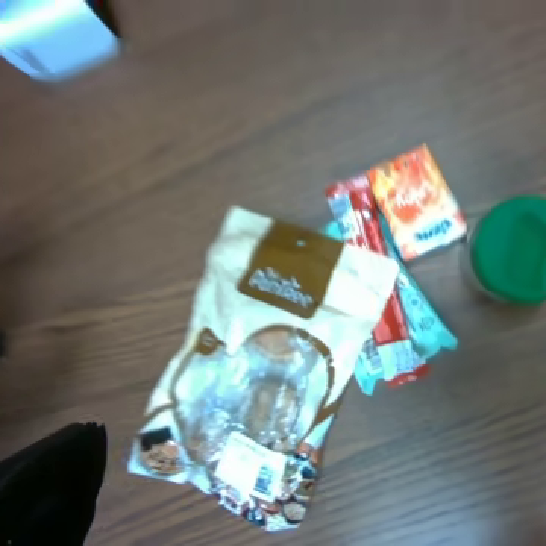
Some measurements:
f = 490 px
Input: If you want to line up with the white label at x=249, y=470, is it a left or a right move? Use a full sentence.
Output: The white label at x=249, y=470 is positioned to the gripper's left.
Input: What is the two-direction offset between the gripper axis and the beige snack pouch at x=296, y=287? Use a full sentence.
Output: The sideways and vertical offset from the gripper's axis to the beige snack pouch at x=296, y=287 is 4 cm left and 10 cm down.
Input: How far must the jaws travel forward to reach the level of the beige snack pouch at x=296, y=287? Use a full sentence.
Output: Moving straight along its axis, the tool tip reaches the level of the beige snack pouch at x=296, y=287 after 26 cm.
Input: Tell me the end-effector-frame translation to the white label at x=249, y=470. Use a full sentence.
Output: Measured from the fingertips in the gripper frame, the white label at x=249, y=470 lies 7 cm left, 22 cm down and 20 cm forward.
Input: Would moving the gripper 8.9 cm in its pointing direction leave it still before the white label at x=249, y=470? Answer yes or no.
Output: Yes.
